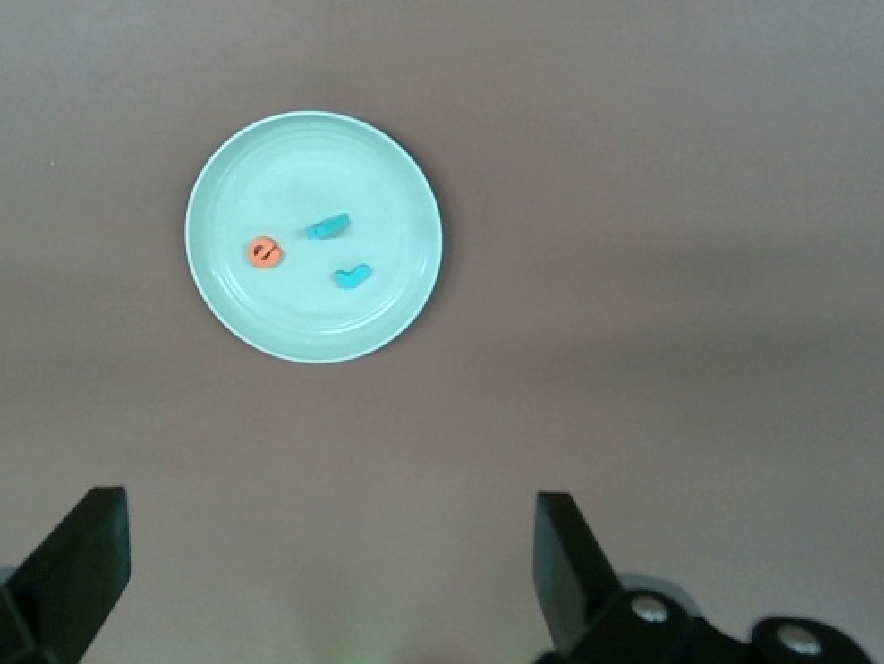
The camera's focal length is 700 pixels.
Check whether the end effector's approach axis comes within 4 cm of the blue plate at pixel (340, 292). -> Yes
